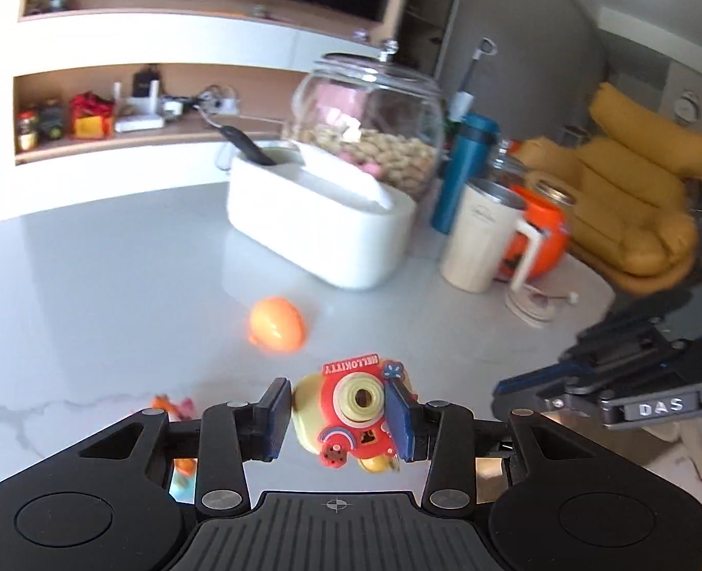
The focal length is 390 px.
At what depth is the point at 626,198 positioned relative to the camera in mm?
1250

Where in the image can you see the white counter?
(76, 289)

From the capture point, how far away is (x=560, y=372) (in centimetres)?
19.9

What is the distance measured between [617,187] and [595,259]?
0.588 m

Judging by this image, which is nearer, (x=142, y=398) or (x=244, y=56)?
(x=142, y=398)

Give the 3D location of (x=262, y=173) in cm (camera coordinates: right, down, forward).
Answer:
(-10.1, -13.0, 43.0)

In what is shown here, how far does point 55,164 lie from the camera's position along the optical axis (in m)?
1.019

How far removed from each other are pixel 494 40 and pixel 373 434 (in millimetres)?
2868

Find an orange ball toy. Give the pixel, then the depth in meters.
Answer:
[277, 333], 0.332 meters

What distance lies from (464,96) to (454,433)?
2689 millimetres

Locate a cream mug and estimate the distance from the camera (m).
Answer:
(479, 237), 0.465 m

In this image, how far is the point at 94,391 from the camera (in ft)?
0.797

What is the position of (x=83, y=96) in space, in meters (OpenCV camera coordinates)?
(-1.003, -0.727, 1.087)

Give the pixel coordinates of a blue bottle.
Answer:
(463, 175)

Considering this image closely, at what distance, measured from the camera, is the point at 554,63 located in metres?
2.716

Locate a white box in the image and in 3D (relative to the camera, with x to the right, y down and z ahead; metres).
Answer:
(319, 227), at (-0.034, -0.063, 0.415)

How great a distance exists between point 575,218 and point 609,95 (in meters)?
0.861

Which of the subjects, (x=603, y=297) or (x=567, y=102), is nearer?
(x=603, y=297)

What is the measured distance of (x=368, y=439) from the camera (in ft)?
0.420

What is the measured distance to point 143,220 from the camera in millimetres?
469

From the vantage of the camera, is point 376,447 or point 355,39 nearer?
point 376,447

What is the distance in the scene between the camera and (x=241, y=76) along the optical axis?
1572 mm
